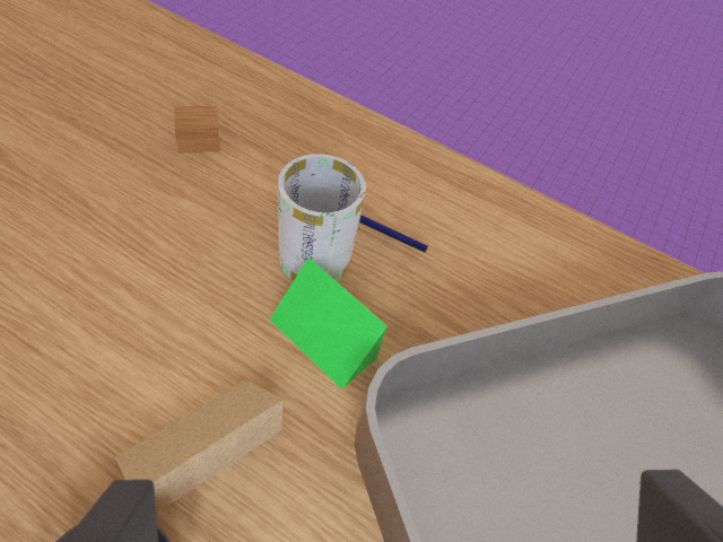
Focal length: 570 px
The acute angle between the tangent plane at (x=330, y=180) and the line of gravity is 1 degree.
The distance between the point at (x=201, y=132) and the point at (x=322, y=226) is 16.4 cm.
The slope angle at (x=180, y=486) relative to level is 90 degrees.
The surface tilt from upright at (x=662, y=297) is 0 degrees.
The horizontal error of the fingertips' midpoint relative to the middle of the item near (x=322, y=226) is 21.8 cm.
